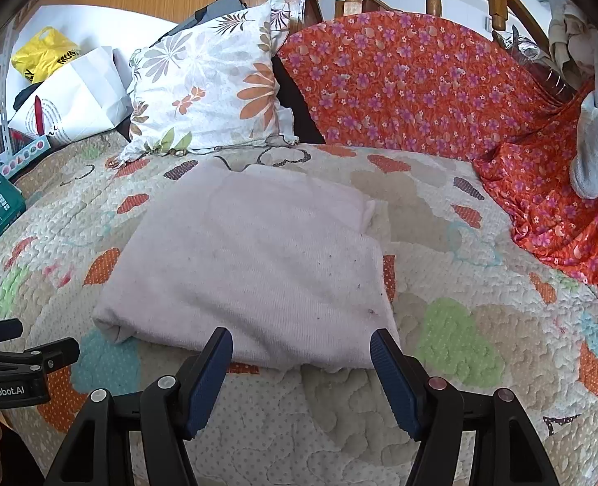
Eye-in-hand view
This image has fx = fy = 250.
Input: How far does the folded cloth at <255, 266> lie from the point of view of this shot?
Output: 17.1 cm
Input: How far does the spot at pixel <395, 243> lie from the point of view of this shot?
Output: 27.7 cm
Input: How far does the quilt at <469, 270> lie from the point of view of this shot?
Output: 24.5 cm
